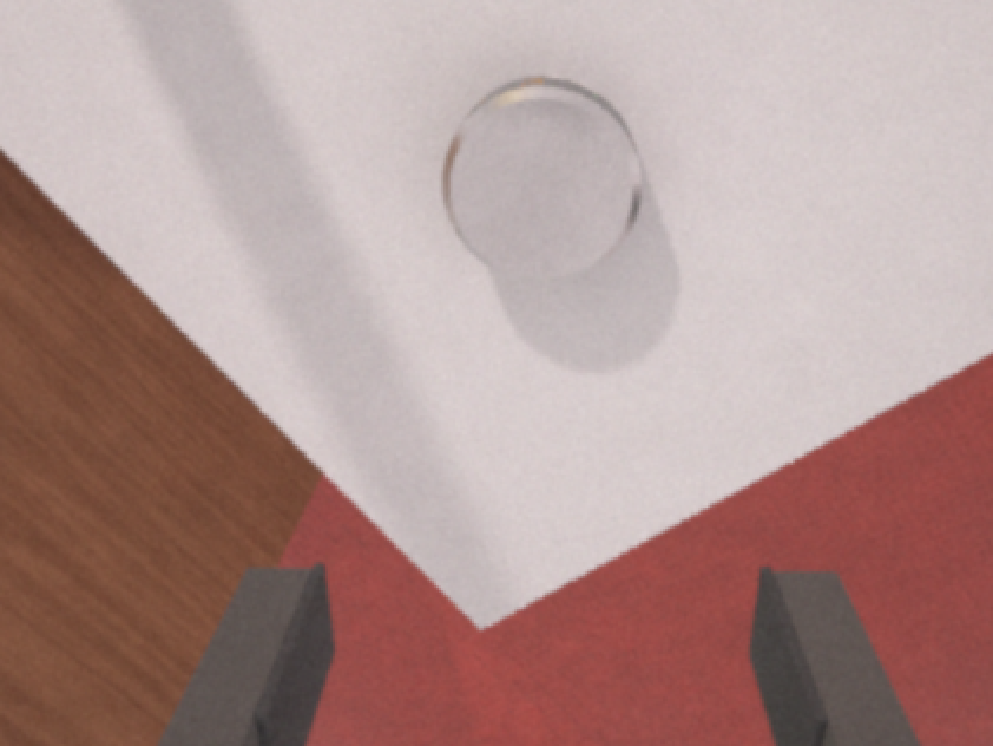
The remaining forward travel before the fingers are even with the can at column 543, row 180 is 9.9in.
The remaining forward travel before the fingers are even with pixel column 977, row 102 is 10.9in.
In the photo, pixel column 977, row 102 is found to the right of the gripper.
